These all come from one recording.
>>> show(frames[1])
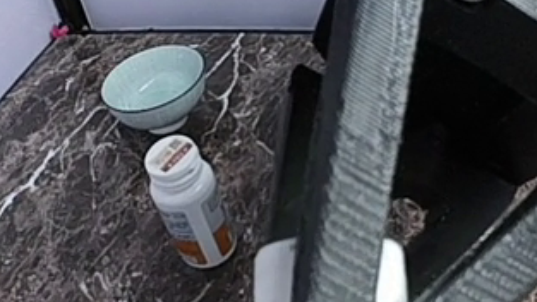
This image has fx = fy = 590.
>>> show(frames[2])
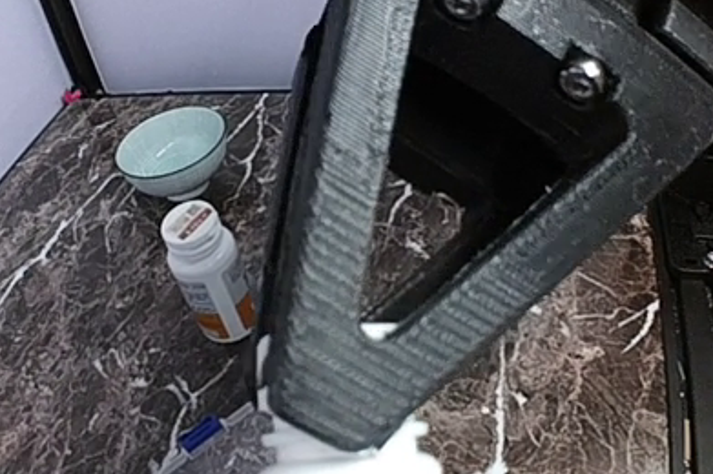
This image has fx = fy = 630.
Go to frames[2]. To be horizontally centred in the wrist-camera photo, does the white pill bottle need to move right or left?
right
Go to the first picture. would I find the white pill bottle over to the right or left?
left
